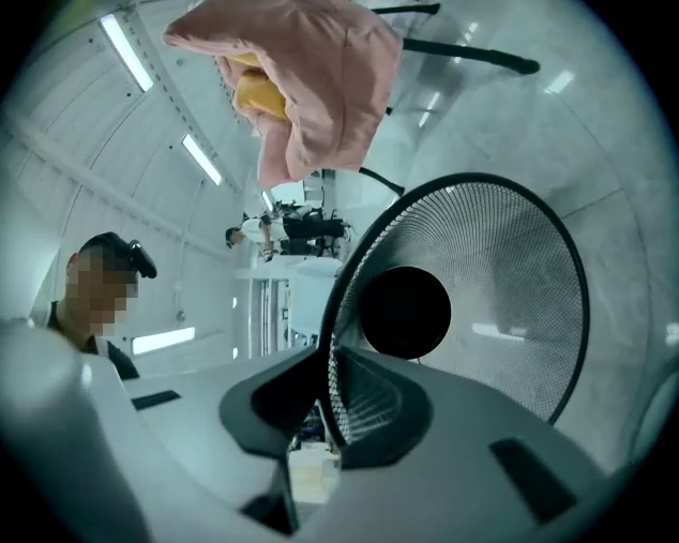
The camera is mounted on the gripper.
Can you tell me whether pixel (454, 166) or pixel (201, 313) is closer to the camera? pixel (454, 166)
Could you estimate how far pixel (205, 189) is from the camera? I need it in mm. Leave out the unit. 2676
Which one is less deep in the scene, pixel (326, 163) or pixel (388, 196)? pixel (326, 163)
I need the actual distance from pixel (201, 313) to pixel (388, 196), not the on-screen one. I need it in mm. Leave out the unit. 3896
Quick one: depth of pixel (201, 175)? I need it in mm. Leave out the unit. 2478
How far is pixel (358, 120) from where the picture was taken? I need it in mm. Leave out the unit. 299
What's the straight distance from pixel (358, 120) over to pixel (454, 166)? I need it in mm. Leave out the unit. 280
